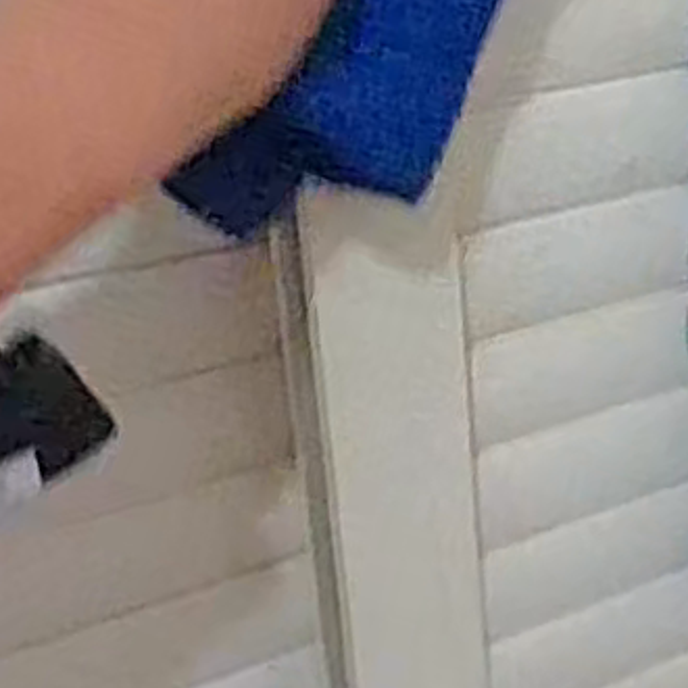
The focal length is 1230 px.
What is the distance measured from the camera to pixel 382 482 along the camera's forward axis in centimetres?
41.8

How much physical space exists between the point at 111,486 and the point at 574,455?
0.168 metres

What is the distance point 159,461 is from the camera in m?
0.440

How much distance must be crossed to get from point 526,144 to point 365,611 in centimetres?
17.0

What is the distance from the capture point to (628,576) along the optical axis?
1.630 ft

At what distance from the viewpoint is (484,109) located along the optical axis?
400 mm

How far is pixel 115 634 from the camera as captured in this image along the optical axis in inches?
18.25

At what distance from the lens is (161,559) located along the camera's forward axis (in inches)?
18.06

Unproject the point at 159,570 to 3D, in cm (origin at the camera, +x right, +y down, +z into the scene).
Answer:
(-6.5, 8.1, 46.0)

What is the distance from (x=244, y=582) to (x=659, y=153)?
8.83 inches

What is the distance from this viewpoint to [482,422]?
1.435ft

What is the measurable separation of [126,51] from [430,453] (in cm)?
19.9

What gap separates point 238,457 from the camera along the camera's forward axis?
1.493 feet

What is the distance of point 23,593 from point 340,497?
0.369ft

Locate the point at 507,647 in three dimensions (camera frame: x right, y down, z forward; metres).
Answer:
(0.064, 0.117, 0.481)

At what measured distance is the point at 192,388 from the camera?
0.433 metres

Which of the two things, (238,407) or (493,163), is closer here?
(493,163)

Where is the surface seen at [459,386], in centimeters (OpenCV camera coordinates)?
(4.0, 1.4, 42.0)

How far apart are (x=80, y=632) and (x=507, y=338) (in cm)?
18.3
